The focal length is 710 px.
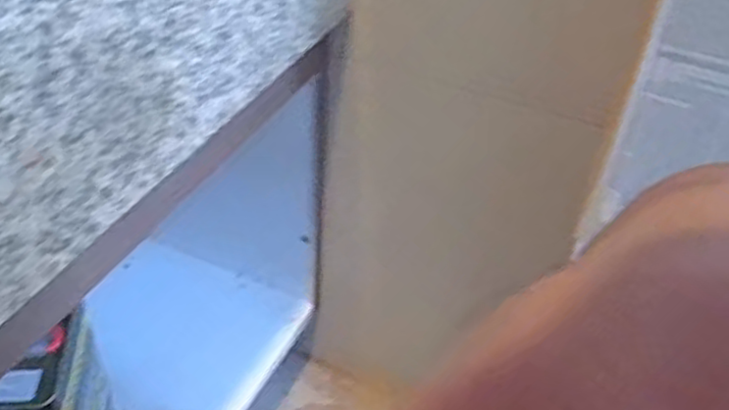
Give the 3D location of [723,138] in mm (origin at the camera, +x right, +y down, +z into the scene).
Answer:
(289, -53, 592)

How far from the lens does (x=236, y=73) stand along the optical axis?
0.616 meters

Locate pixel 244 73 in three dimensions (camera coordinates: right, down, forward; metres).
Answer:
(-0.107, -0.117, 0.628)

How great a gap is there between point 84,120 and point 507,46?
2.084 feet

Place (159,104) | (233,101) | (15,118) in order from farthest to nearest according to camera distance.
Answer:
(233,101) → (159,104) → (15,118)

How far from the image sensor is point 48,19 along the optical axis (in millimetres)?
398

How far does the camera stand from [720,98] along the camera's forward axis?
1.877 ft

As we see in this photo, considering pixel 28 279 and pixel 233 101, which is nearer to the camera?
pixel 28 279

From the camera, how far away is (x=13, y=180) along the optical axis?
40.9 cm

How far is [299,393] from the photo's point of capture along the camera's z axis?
1214 mm

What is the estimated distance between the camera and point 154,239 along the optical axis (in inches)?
48.66

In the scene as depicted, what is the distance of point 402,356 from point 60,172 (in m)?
0.837

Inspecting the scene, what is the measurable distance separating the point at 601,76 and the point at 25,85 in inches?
29.98

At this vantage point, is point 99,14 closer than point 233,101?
Yes

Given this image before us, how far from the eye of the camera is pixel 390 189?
1.035 m

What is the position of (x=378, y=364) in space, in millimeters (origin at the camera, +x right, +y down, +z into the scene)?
(21, 275, 1221)

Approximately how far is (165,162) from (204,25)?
0.112 m

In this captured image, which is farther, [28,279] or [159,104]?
[159,104]

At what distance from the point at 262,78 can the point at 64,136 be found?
0.257 m

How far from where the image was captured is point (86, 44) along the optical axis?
432 millimetres

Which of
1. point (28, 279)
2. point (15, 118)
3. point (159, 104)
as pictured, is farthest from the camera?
point (159, 104)

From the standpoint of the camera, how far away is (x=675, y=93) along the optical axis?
587 millimetres

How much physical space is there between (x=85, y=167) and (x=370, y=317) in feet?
2.494
